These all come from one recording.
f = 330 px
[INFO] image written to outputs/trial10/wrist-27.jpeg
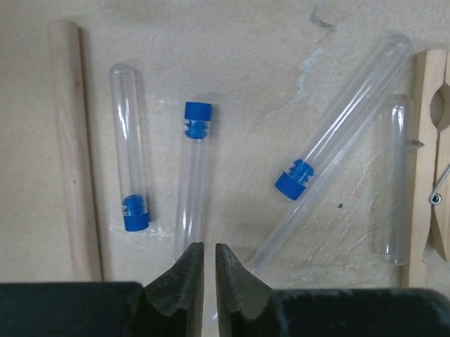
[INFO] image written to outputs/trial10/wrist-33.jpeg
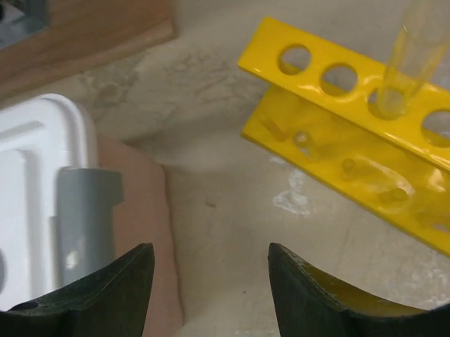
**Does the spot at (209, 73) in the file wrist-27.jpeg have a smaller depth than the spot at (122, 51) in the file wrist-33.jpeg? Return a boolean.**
true

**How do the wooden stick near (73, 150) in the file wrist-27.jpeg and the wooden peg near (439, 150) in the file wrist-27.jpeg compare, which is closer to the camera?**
the wooden peg

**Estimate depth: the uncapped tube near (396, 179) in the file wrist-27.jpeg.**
157 mm

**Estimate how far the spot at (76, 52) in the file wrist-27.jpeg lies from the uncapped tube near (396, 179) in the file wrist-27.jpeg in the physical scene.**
167 mm

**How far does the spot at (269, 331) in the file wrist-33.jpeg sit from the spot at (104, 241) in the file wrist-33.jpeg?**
178 mm

